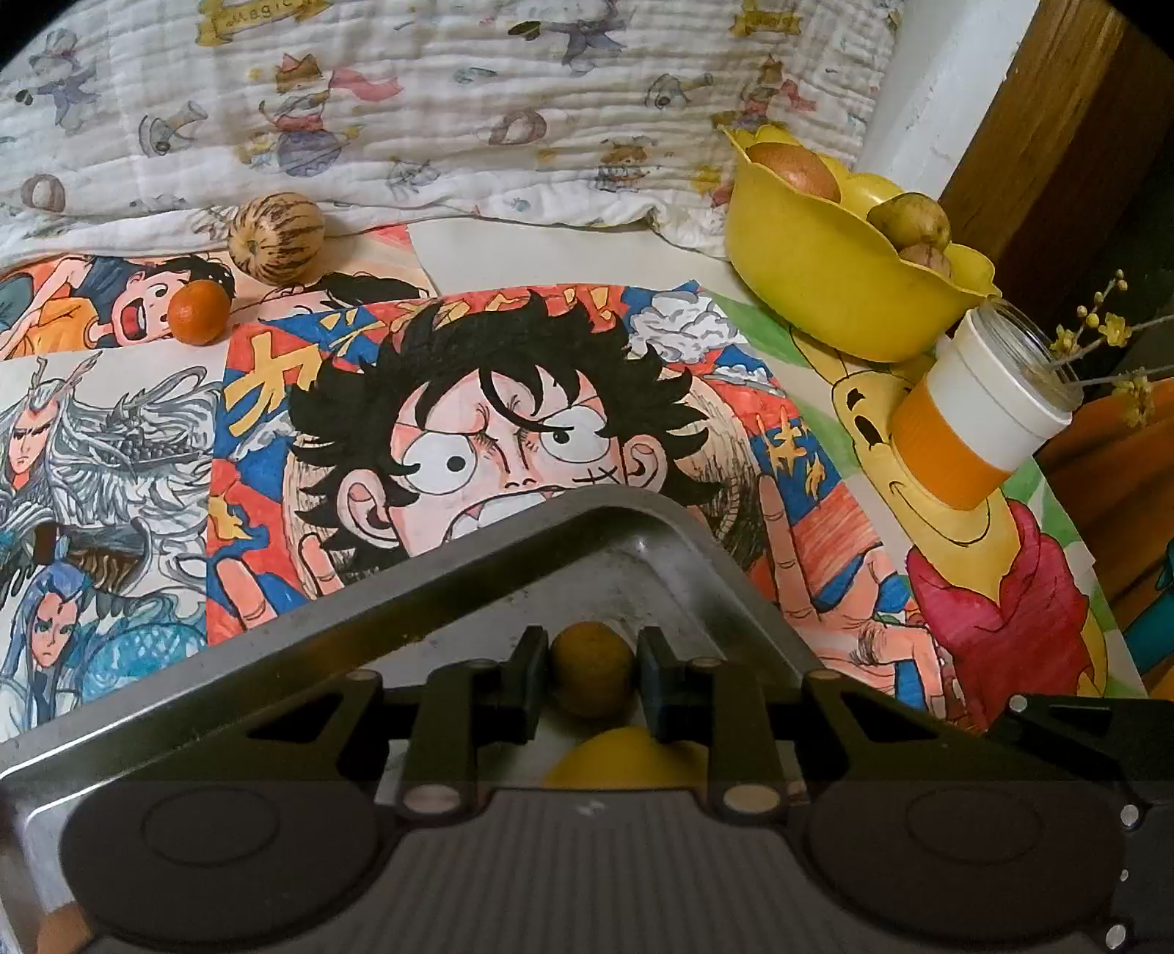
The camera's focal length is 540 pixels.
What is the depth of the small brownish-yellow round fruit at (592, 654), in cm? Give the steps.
Actual size ≈ 2.8 cm
Endpoints: (592, 621), (592, 718)
Size in pixels = 718 - 621 = 97 px
Distance = focal length · actual size / size in pixels = 540 · 2.8 / 97 = 15.6 cm
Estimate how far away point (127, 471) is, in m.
0.159
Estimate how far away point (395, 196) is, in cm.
27.9
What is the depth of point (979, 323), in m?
0.215
